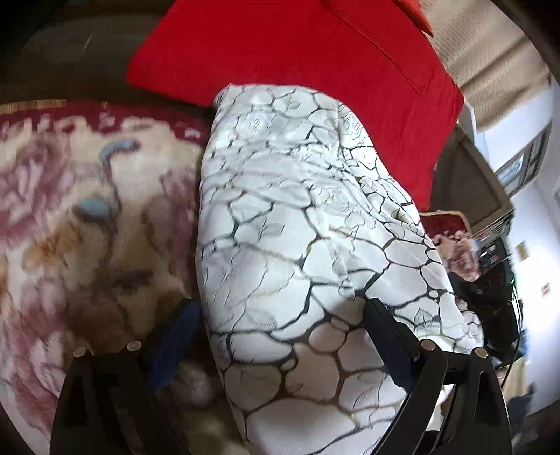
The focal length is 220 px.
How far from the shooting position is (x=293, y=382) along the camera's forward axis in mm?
83

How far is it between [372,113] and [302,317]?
1.757 ft

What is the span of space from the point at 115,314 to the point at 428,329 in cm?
19.9

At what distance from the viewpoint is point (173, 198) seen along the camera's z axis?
0.179 m

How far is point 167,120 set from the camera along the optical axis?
0.225 m

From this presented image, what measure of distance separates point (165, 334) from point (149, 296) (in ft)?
0.229

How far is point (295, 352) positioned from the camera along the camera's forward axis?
0.090 metres

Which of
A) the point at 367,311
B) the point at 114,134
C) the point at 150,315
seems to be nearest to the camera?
the point at 367,311

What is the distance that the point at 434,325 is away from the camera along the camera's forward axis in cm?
9.6

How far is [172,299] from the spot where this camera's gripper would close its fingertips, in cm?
7.8

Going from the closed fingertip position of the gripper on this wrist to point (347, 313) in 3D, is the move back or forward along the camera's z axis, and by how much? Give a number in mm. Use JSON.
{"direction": "back", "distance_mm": 28}

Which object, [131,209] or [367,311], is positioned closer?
[367,311]

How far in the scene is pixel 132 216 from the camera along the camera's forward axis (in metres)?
0.148

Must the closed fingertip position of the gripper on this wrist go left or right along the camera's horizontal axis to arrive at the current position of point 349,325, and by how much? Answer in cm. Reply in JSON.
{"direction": "right", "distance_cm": 3.6}

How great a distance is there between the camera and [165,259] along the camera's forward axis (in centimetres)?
15.0

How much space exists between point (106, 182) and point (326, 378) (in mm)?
222

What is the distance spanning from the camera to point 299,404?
7.7 centimetres

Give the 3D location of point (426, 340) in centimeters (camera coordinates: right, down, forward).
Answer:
(6.1, 4.1, 6.7)

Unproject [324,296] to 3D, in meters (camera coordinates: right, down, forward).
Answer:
(0.023, 0.028, 0.106)

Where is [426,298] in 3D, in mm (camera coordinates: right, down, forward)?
(91, 35, 107)

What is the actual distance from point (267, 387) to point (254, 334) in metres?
0.027

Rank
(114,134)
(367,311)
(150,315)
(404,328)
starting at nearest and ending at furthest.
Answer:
1. (404,328)
2. (367,311)
3. (150,315)
4. (114,134)

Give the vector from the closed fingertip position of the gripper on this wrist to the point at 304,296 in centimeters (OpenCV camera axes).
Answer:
(1.3, -0.7, -2.6)

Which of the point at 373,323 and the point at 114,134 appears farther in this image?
the point at 114,134

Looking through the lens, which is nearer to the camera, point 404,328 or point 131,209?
point 404,328

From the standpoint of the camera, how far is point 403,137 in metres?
0.495

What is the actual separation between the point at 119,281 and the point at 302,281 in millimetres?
127
